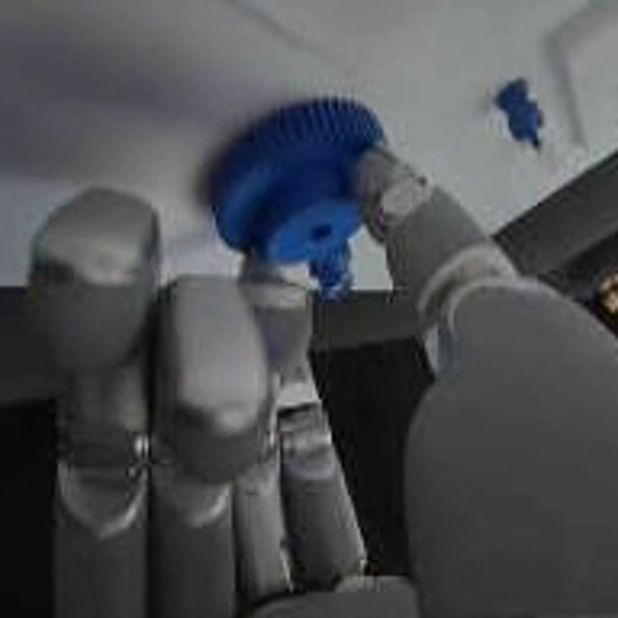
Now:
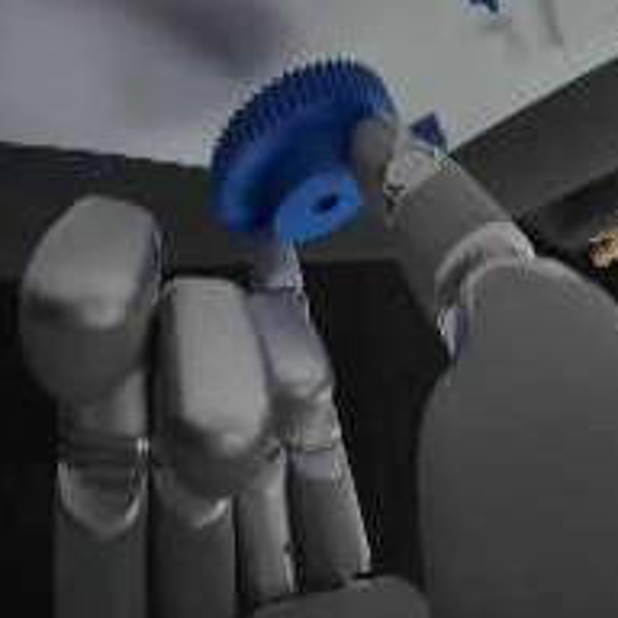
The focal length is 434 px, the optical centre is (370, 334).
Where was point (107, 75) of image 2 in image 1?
[191, 225]
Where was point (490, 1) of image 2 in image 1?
[531, 132]
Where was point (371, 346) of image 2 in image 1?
[397, 416]
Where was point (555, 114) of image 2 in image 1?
[574, 194]
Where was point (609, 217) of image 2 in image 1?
out of view
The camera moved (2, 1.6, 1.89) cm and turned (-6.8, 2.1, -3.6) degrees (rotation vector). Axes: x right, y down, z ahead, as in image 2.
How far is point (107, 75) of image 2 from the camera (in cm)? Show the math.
In image 1: (191, 225)
Lens distortion: too large to triangulate
Estimated depth ≈ 11.5 cm
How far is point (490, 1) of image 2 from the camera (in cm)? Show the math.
In image 1: (531, 132)
Lens distortion: too large to triangulate
Estimated depth ≈ 12.2 cm
